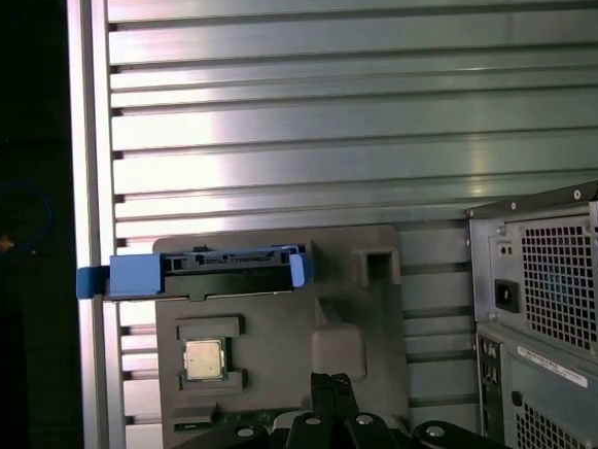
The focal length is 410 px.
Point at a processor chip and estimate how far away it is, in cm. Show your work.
Position in the image: (205, 354)
Endpoints: (184, 359), (223, 359)
Apparent size = 223 − 184 = 39 px
Actual size ≈ 3.3 cm
Distance = focal length × actual size / apparent size = 410 × 3.3 / 39 = 34.7 cm
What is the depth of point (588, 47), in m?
0.38
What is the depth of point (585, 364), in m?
0.23
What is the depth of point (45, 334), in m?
1.16
